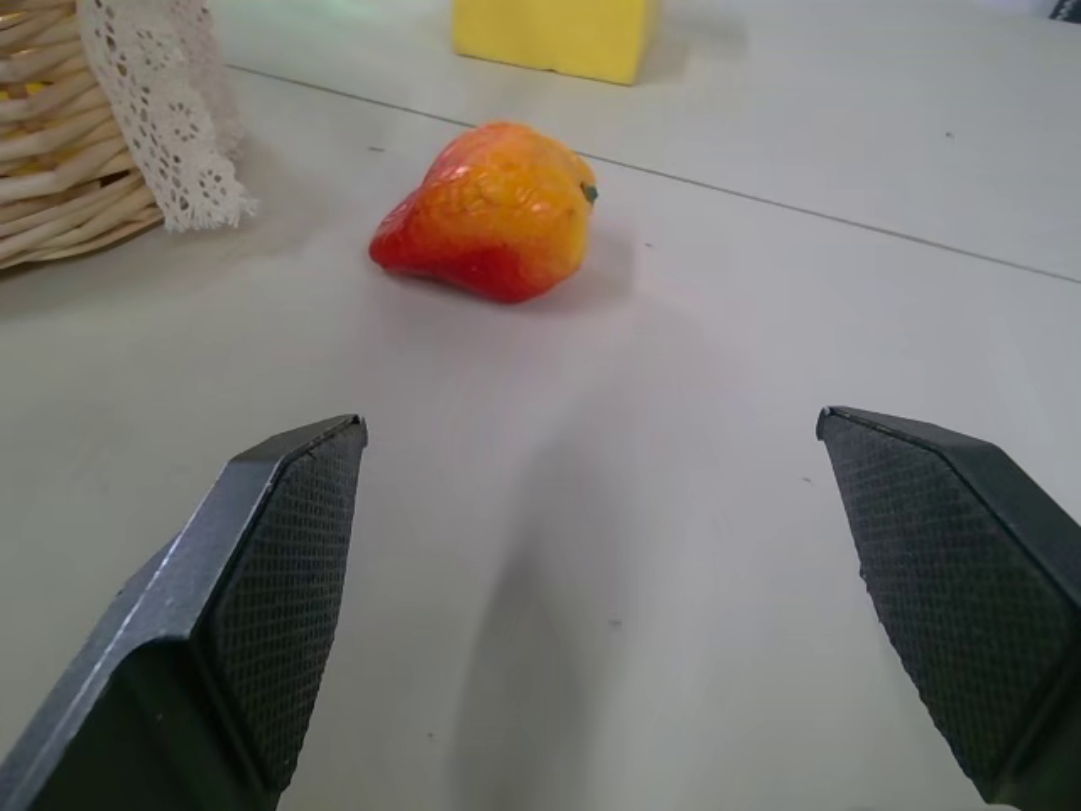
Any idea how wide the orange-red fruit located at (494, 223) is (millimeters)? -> about 49 mm
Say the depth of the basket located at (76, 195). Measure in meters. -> about 0.186 m
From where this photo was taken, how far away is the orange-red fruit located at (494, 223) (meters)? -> about 0.179 m
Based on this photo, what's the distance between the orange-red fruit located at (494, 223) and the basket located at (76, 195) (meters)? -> about 0.119 m
